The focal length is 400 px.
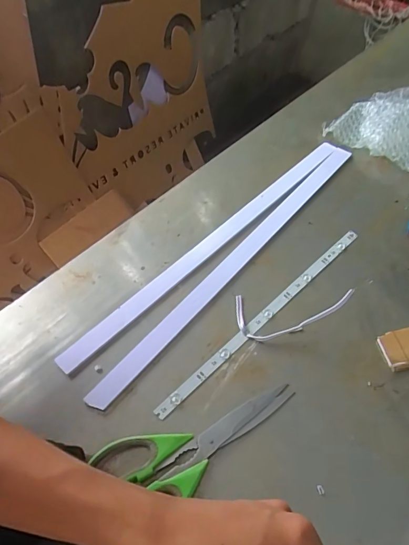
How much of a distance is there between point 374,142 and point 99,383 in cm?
54.4

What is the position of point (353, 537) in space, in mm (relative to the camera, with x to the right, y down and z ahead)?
(135, 241, 364)

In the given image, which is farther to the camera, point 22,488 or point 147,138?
point 147,138

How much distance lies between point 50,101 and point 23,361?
0.823 m

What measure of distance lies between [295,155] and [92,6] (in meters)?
0.636

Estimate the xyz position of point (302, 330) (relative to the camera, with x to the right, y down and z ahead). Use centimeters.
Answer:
(11.7, 7.0, 48.2)

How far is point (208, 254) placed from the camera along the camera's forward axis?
1.840ft

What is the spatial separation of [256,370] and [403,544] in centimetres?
20.3

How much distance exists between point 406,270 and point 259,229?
7.85 inches

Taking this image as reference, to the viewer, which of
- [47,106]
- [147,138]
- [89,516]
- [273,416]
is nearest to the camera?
[89,516]

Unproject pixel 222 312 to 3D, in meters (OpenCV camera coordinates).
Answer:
(0.023, 0.051, 0.512)

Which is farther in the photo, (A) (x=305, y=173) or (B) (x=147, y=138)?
(B) (x=147, y=138)

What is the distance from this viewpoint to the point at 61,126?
3.630 feet

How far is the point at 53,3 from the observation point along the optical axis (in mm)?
960

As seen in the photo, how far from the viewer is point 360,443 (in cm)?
41.2

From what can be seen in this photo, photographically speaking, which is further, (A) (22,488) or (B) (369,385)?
(B) (369,385)

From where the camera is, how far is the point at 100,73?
1176mm

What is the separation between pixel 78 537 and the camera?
0.220 metres

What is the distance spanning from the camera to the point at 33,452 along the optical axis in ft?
0.756

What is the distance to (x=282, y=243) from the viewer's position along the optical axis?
56.4 cm

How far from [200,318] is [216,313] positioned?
0.021 meters

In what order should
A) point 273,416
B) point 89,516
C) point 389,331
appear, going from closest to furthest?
point 89,516 → point 273,416 → point 389,331

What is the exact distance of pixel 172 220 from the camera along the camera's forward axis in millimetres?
598
